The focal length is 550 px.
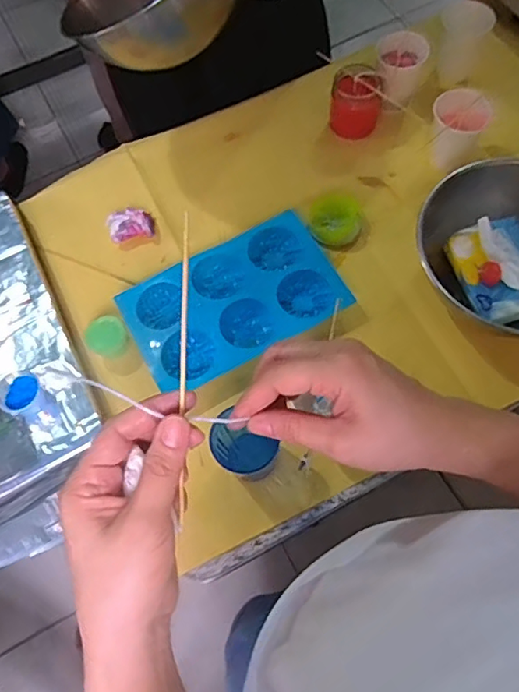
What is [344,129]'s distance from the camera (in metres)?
0.795

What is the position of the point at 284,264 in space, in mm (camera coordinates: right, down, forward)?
(33, -108, 725)

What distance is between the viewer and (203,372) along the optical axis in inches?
26.17

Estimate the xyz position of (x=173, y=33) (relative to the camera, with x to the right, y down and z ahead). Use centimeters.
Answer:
(-9.7, -35.2, 61.8)

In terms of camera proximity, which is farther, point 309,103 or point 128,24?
point 309,103

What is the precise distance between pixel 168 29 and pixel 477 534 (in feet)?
1.958

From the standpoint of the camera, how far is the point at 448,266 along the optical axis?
0.695 m

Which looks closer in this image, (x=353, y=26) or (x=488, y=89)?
(x=488, y=89)

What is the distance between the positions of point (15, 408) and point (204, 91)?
588 millimetres

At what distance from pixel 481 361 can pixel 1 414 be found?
564 mm

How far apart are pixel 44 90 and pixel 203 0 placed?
133.9 cm

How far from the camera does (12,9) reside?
1817 mm

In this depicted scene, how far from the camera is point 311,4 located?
836 millimetres

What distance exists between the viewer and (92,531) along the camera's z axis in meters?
0.287

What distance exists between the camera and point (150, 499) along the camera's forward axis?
0.282 m

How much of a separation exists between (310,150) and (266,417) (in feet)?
1.909

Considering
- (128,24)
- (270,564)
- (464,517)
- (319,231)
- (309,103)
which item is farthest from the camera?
(270,564)

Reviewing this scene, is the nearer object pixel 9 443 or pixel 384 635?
pixel 384 635

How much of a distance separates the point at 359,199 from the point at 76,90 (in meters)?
1.301

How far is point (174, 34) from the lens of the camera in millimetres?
620

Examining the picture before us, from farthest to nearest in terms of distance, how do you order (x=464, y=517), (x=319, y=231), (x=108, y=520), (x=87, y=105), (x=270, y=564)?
(x=87, y=105) → (x=270, y=564) → (x=319, y=231) → (x=464, y=517) → (x=108, y=520)

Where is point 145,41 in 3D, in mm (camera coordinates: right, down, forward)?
(-129, -343, 618)

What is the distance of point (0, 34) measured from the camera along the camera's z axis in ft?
5.947
